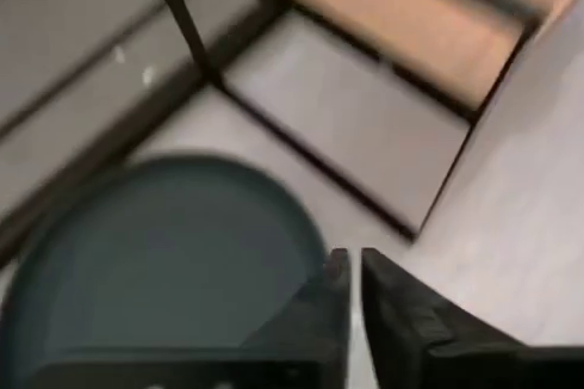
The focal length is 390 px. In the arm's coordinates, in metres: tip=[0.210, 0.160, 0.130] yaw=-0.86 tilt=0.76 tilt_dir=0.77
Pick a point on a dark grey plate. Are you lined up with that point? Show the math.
Dark grey plate: pixel (157, 264)
Going straight down, the gripper lands at: (356, 316)
Gap right in the image ≈ -0.129 m
Gap up in the image ≈ 0.034 m
Image right, in the arm's axes = (cos(yaw), sin(yaw)) = (cos(-0.86), sin(-0.86)) = (0.652, -0.758)
Image up, in the arm's axes = (-sin(yaw), cos(yaw)) = (0.758, 0.652)
Move = gap right × image right + gap up × image up = -0.129 × (0.652, -0.758) + 0.034 × (0.758, 0.652) = (-0.058, 0.120) m
New position = tip + move = (0.210, 0.160) + (-0.058, 0.120) = (0.152, 0.280) m
Distance to move = √((-0.058)² + 0.120²) = 0.133 m
Lined up (within 0.02 m)? 0.133 ≥ 0.02, so no
